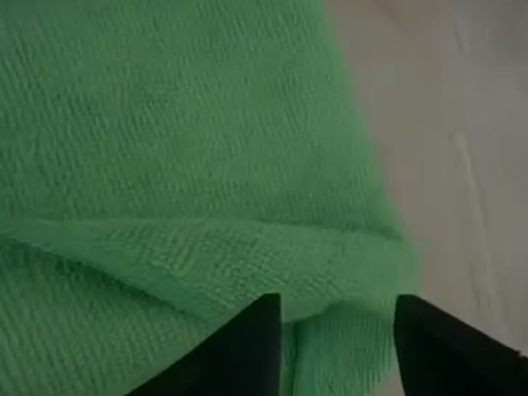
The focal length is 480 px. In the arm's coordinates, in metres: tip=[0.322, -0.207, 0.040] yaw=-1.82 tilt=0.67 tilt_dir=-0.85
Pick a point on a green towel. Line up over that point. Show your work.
Green towel: pixel (335, 297)
Spot straight below the gripper: (274, 325)
Gap right in the picture: about 0.015 m
Gap up in the picture: about 0.008 m
Picture right, in the arm's axes = (cos(yaw), sin(yaw)) = (cos(-1.82), sin(-1.82)) = (-0.247, -0.969)
Picture up, in the arm's axes = (-sin(yaw), cos(yaw)) = (0.969, -0.247)
Move = gap right * picture right + gap up * picture up = 0.015 * (-0.247, -0.969) + 0.008 * (0.969, -0.247) = (0.004, -0.017) m
Target = tip + move = (0.322, -0.207) + (0.004, -0.017) = (0.326, -0.224) m
Length of the move = sqrt(0.004^2 + (-0.017)^2) = 0.017 m
Already lined up (within 0.02 m)? 0.017 < 0.02, so yes
